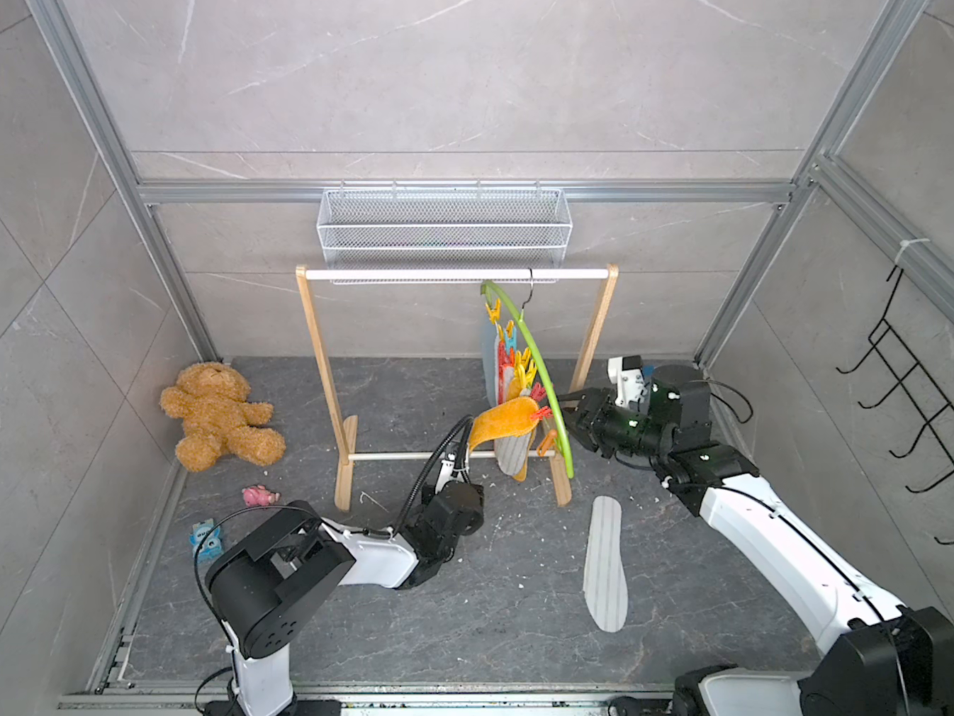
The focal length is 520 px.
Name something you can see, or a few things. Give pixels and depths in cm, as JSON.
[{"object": "brown teddy bear", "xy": [213, 405], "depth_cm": 103.5}, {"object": "white wire mesh basket", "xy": [362, 223], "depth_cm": 93.8}, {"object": "small pink toy", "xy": [257, 495], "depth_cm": 96.5}]
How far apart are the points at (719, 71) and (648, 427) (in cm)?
58.5
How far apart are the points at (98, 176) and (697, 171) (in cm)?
103.3
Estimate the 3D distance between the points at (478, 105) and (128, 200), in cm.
63.3
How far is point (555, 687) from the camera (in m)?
0.808
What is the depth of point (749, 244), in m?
1.042
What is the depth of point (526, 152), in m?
0.892
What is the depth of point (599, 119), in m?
0.857
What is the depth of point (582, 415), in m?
0.718
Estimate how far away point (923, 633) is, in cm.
42.8
